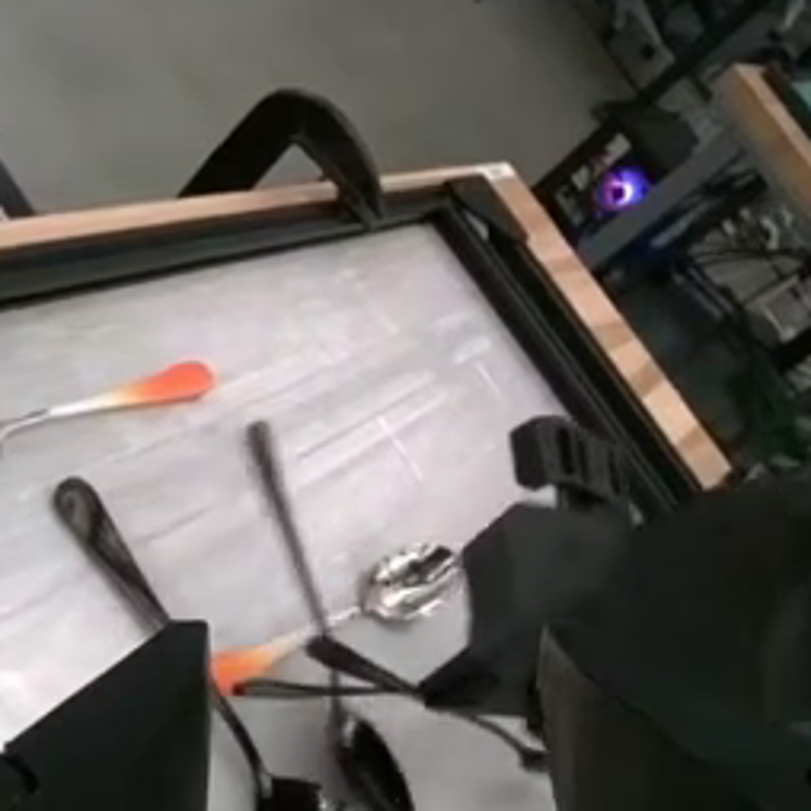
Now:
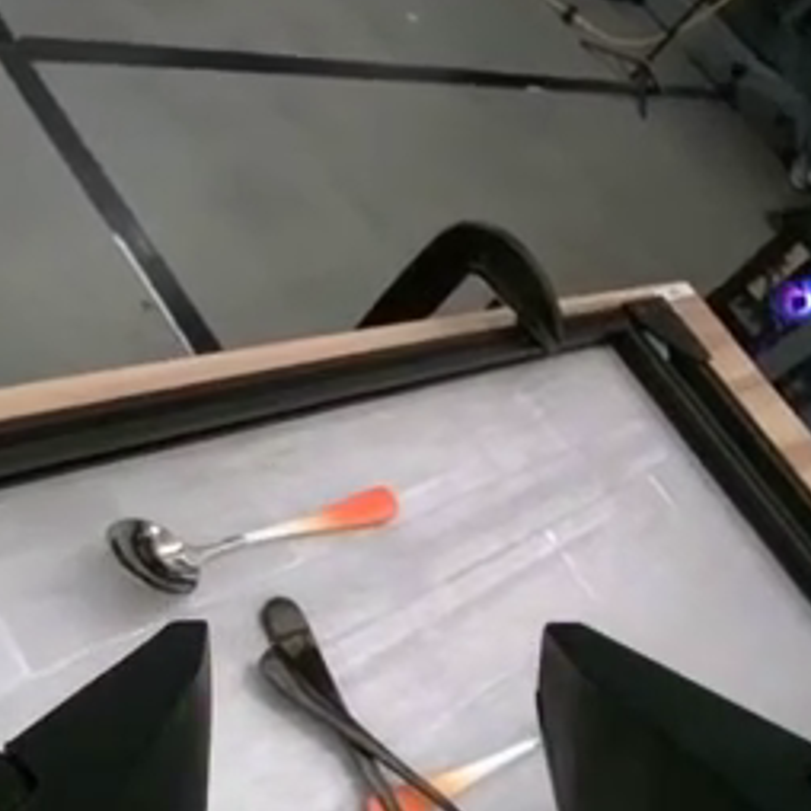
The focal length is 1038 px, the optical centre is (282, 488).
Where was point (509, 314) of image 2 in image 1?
[330, 188]
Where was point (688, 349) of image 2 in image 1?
[506, 229]
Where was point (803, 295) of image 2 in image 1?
[621, 186]
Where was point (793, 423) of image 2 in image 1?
[604, 304]
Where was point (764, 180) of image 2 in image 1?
[589, 70]
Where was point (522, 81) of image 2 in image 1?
out of view
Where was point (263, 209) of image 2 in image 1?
[88, 79]
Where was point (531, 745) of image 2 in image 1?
[345, 616]
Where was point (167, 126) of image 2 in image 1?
out of view
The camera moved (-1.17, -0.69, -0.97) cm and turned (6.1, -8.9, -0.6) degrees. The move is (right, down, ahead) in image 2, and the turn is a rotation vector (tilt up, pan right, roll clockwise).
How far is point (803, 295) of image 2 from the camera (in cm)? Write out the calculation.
In image 1: (621, 186)
Lens distortion: small
With the camera's turn undone = (621, 186) rotated by (-6.1, 8.9, 0.6) degrees = (802, 292)
Parallax in y = 292 - 295 = -3 px, too small to triangulate
Estimated depth ≈ 228.0 cm
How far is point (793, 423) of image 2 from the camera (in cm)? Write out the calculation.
In image 1: (604, 304)
Lens distortion: small
With the camera's turn undone = (604, 304) rotated by (-6.1, 8.9, 0.6) degrees = (787, 413)
Parallax in y = 413 - 423 = -10 px
Pixels from centre = 413 - 488 = -75 px
Depth = (focal length × move down - pixels from centre × move ahead) / parallax = (1038 × (-0.69) - (-75) × (-0.97)) / (-10) = (-716.22 - 72.75) / (-10) = -788.97 / (-10) = 78.9 cm
